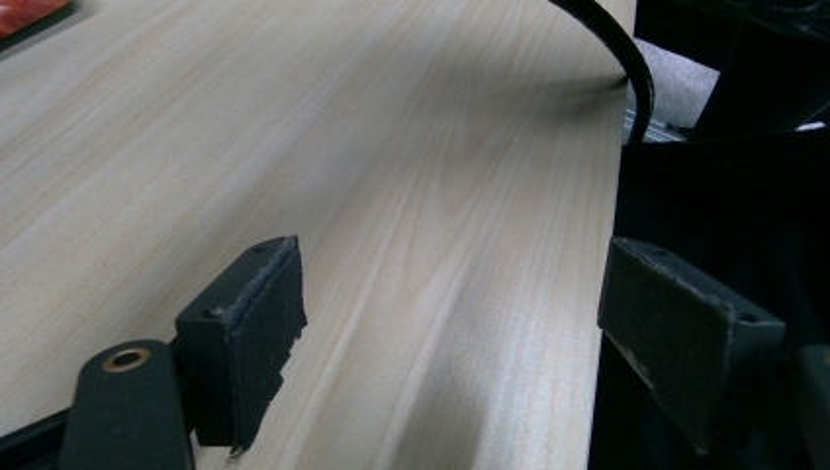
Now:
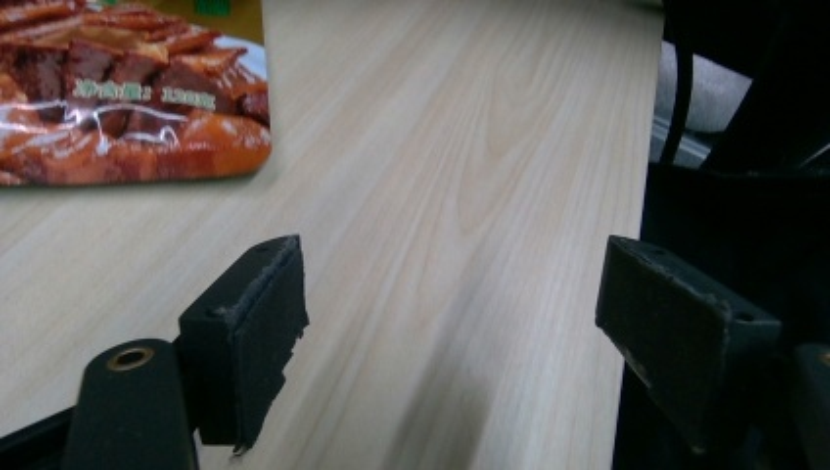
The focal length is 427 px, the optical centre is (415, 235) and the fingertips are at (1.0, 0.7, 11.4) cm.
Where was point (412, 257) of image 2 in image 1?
[398, 238]
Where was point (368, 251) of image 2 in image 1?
[358, 233]
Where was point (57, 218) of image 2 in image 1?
[61, 208]
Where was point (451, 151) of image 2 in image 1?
[433, 139]
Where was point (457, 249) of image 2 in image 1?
[441, 230]
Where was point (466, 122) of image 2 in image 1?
[448, 112]
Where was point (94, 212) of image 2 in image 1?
[95, 202]
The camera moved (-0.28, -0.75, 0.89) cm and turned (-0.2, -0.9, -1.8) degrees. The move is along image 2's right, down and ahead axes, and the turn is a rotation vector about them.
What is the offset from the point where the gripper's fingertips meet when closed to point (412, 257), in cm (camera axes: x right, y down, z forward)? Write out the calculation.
Same point in image 1: (398, 238)
Lens distortion: small
Corrected for the turn = (398, 238) rotated by (0.2, 0.9, 1.8) degrees = (405, 236)
Parallax in y = 236 - 257 = -21 px
Pixels from centre = 236 - 235 = 1 px
Depth = (focal length * move down - pixels from centre * move ahead) / parallax = (427 * (-0.75) - 1 * 0.89) / (-21) = (-320.25 - 0.89) / (-21) = -321.14 / (-21) = 15.3 cm
Right of the camera = (x - centre x) * depth / focal length = (412 - 415) * 15.3 / 427 = -0.1 cm
Down from the camera = (y - centre y) * depth / focal length = (257 - 235) * 15.3 / 427 = 0.8 cm
Offset = (right, down, depth) - fingertips = (-0.1, 0.8, 15.3) - (1.0, 0.7, 11.4) = (-1.1, 0.1, 3.9) cm
Between the fingers? no
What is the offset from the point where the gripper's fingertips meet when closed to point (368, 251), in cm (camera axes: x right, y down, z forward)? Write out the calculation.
Same point in image 1: (358, 233)
Lens distortion: small
Corrected for the turn = (358, 233) rotated by (0.2, 0.9, 1.8) degrees = (365, 230)
Parallax in y = 230 - 251 = -21 px
Pixels from centre = 230 - 235 = -5 px
Depth = (focal length * move down - pixels from centre * move ahead) / parallax = (427 * (-0.75) - (-5) * 0.89) / (-21) = (-320.25 - (-4.45)) / (-21) = -315.8 / (-21) = 15.0 cm
Right of the camera = (x - centre x) * depth / focal length = (368 - 415) * 15.0 / 427 = -1.7 cm
Down from the camera = (y - centre y) * depth / focal length = (251 - 235) * 15.0 / 427 = 0.6 cm
Offset = (right, down, depth) - fingertips = (-1.7, 0.6, 15.0) - (1.0, 0.7, 11.4) = (-2.7, -0.1, 3.6) cm
Between the fingers? no
